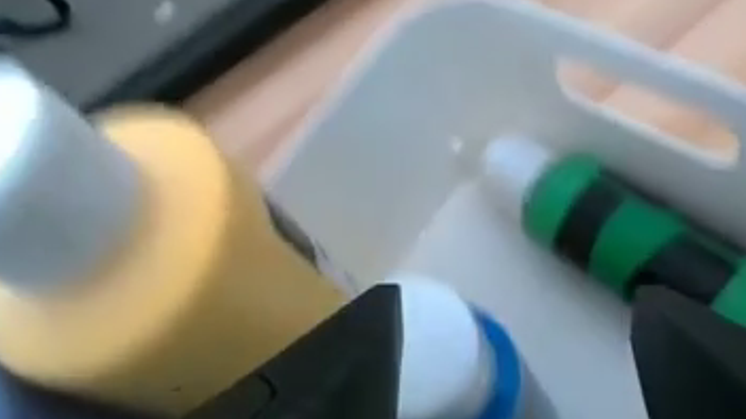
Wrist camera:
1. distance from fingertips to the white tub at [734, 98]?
~9.1 cm.
